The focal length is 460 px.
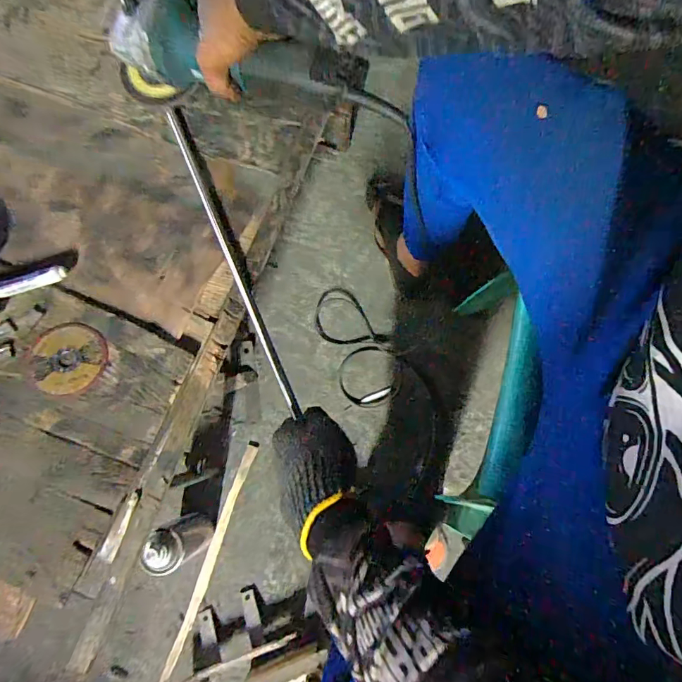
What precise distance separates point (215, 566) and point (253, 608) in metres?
0.090

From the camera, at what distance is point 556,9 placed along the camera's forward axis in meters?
0.242

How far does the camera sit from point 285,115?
518 millimetres

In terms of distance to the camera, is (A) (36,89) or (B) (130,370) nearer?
(B) (130,370)

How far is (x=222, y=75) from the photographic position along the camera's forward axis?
429 millimetres

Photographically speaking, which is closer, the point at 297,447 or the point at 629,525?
the point at 629,525

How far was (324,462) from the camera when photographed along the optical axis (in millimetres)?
402

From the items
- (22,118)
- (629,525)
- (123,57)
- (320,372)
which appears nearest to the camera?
(629,525)

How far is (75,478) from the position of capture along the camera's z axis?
15.92 inches

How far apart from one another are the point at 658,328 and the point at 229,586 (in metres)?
0.736

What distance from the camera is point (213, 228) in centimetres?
48.6

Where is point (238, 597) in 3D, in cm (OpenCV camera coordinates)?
(-16.7, 41.7, 74.7)

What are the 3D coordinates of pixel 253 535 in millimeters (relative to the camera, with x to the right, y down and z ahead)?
(-149, 329, 777)

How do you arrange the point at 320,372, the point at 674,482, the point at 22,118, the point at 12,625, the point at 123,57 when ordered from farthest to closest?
the point at 320,372 > the point at 22,118 > the point at 123,57 > the point at 12,625 > the point at 674,482

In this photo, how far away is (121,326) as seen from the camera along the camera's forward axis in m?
0.455

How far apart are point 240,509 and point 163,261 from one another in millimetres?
481

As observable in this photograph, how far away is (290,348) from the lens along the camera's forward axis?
84.5 cm

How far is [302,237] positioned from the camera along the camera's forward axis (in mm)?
893

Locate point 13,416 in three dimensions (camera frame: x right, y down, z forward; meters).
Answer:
(-0.296, 0.068, 0.415)

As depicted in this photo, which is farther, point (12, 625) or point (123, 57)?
point (123, 57)

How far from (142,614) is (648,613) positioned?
2.517ft

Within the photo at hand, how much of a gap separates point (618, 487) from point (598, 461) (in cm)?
2.6

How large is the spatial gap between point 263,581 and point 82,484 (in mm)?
463
